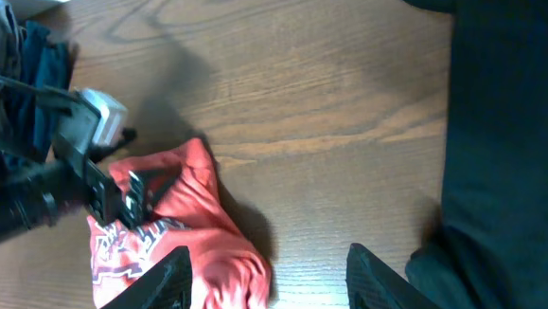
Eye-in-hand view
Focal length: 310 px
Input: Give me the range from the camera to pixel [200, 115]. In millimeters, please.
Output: 404 mm.
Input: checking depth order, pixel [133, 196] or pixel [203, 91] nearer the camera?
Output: Pixel [133, 196].
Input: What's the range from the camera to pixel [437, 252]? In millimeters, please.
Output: 274 mm.
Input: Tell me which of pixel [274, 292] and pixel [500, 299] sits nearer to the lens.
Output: Pixel [500, 299].
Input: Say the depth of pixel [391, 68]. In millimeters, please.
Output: 332 mm.
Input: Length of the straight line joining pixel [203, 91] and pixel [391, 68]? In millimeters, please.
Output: 233 mm.
